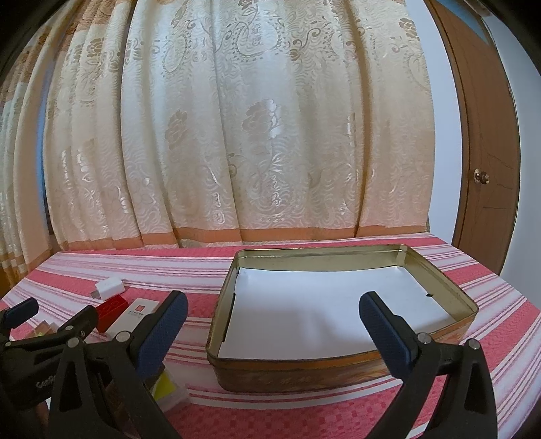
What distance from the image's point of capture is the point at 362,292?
0.879 feet

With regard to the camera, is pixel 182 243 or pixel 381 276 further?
pixel 182 243

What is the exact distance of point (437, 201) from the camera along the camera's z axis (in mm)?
531

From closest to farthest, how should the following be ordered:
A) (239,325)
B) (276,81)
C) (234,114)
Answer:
1. (239,325)
2. (276,81)
3. (234,114)

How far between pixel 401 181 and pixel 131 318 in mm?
580

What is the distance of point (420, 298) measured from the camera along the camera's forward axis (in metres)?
0.231

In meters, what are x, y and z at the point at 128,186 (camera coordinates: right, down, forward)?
(-0.310, -0.099, 0.362)

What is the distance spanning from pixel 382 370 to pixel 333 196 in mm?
367

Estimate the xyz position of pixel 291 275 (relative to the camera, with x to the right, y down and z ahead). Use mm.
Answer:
(28, 66, 315)

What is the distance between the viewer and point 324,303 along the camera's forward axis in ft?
0.834

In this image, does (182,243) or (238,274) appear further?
(182,243)

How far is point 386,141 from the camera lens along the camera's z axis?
37.6 cm

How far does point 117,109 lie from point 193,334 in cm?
46.4

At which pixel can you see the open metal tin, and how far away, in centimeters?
(436, 270), 22.2 centimeters

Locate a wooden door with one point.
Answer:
(484, 152)

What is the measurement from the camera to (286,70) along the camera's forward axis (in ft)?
1.030

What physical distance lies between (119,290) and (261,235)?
311mm

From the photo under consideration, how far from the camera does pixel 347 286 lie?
28.6 centimetres

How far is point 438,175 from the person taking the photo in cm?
50.4
